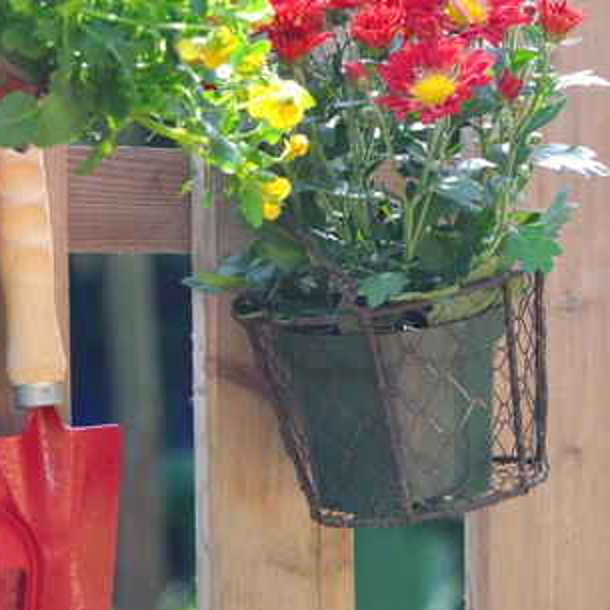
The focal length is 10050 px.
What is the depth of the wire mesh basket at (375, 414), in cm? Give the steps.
Edge pixels: (239, 318), (545, 318)
True size ≈ 16.0 cm
Size in the image = 545 − 239 = 306 px
Depth = focal length × true size ÷ size in the image = 10050 × 16.0 ÷ 306 = 525.5 cm
